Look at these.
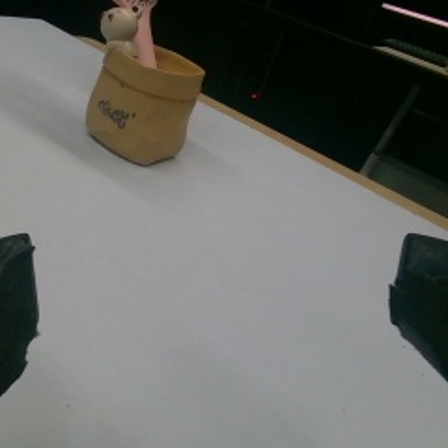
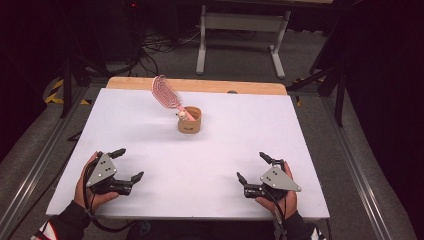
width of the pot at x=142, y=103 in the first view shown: 7.7 centimetres
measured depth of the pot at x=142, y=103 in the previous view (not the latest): 29.9 centimetres
